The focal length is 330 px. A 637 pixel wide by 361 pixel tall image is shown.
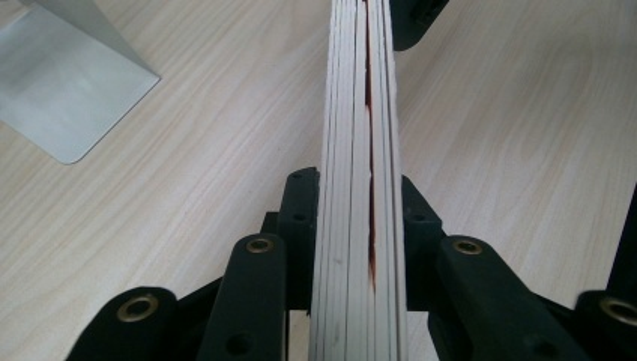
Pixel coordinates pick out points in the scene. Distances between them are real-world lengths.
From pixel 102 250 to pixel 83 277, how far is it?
0.055 feet

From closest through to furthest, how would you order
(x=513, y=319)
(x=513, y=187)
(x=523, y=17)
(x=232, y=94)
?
1. (x=513, y=319)
2. (x=513, y=187)
3. (x=232, y=94)
4. (x=523, y=17)

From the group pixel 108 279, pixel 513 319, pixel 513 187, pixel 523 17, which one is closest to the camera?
pixel 513 319

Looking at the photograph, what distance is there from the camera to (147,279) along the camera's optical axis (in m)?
0.181

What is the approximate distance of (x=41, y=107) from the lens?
0.732ft

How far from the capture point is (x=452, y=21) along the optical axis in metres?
0.251

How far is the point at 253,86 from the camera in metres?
0.229

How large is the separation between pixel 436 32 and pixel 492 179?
12.2cm

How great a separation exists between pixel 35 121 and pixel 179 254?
0.470ft

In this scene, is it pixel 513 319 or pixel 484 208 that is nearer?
pixel 513 319

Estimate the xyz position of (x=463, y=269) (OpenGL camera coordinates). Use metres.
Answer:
(0.029, -0.018, -0.066)

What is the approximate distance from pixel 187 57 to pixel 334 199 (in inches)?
8.27

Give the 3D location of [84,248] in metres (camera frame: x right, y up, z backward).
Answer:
(-0.135, -0.039, -0.187)

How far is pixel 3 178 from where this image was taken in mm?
204

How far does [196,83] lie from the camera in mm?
231

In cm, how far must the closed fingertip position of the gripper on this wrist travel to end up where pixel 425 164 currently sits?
11.2

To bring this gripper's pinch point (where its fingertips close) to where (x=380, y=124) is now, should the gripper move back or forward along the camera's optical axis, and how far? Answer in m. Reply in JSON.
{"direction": "back", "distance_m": 0.022}

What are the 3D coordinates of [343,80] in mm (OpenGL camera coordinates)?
(8, 31, -102)

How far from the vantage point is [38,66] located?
236mm

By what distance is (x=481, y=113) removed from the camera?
0.726 ft

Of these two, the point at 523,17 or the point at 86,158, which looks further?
the point at 523,17

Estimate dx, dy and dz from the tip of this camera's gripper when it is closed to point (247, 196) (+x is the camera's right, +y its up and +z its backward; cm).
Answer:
(-5.3, -0.2, -8.6)

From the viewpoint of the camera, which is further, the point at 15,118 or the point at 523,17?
the point at 523,17

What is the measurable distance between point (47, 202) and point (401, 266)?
224 millimetres

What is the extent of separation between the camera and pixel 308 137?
21.4 cm

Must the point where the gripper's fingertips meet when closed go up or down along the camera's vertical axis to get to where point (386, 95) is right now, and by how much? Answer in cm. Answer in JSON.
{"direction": "up", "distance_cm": 3.3}

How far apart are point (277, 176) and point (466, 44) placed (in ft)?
0.569
